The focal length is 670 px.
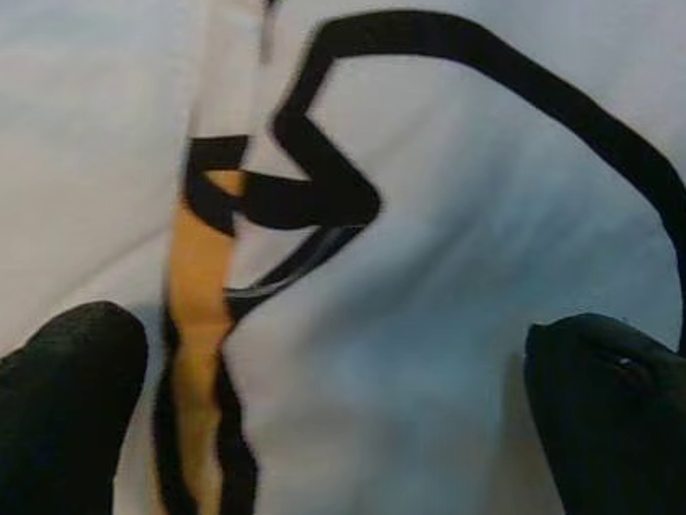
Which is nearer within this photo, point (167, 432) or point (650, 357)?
point (650, 357)

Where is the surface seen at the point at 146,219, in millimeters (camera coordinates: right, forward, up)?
(-33, 109, 6)

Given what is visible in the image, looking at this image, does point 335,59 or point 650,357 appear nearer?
point 650,357

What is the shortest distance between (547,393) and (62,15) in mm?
105

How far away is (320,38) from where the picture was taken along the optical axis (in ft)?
0.35

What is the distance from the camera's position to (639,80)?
11.3cm

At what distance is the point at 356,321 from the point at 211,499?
37mm

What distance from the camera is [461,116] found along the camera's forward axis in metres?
0.10

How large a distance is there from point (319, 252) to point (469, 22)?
4.2cm

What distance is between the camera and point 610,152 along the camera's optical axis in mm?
108

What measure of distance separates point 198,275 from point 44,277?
0.086ft

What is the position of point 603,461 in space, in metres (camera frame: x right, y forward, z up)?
(0.031, 0.082, -0.025)

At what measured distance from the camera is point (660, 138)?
11.3cm

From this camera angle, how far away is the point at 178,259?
0.358 feet

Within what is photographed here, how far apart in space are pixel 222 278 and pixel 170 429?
0.03 meters

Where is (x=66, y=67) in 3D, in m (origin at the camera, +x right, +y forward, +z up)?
(-0.050, 0.117, 0.034)

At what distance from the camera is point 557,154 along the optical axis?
0.348ft

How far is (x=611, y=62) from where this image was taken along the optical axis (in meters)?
0.11

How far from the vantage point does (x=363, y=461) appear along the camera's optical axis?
0.10 meters
